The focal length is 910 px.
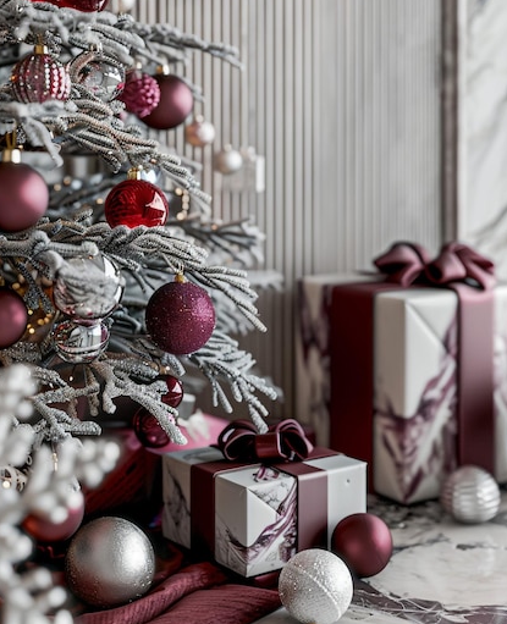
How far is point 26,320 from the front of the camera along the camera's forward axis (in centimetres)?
90

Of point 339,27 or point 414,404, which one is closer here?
point 414,404

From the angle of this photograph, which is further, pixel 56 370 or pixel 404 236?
pixel 404 236

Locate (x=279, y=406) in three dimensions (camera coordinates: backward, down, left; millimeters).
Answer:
(-1712, 176, -48)

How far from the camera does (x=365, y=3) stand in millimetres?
1809

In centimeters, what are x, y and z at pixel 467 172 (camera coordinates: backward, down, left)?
(-201, -31, -47)

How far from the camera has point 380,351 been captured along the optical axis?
1.48 metres

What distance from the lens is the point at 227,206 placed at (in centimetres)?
165

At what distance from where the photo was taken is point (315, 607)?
3.31ft

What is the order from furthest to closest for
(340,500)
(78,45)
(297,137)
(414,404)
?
(297,137) → (414,404) → (340,500) → (78,45)

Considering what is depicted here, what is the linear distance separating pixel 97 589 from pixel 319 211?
3.15ft

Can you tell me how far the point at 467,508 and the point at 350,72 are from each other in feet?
2.92

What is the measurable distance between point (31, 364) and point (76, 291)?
20 centimetres

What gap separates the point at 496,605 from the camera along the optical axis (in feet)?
3.65

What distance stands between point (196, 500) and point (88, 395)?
26cm

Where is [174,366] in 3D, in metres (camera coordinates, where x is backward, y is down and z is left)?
(-1.10, 0.07, 0.10)

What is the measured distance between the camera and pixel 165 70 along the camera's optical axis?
4.07 ft

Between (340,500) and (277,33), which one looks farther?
(277,33)

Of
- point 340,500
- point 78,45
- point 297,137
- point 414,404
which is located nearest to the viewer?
point 78,45

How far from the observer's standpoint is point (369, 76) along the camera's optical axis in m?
1.83

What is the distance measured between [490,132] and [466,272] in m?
0.63

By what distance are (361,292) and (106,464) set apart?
0.91 m

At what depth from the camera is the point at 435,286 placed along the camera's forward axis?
1.53 meters
